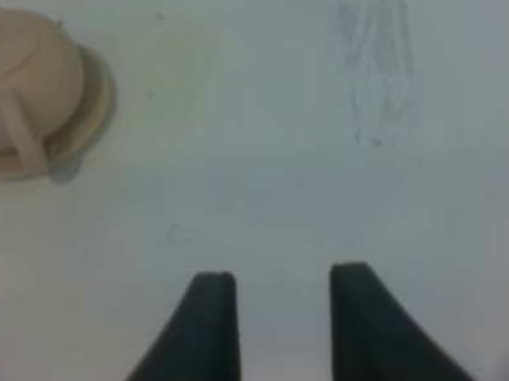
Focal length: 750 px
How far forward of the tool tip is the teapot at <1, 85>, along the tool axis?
About 28.0 cm
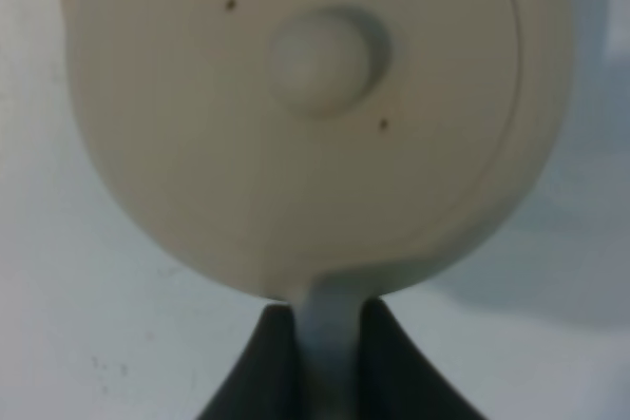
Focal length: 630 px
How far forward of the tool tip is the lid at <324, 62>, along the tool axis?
About 2.1 cm
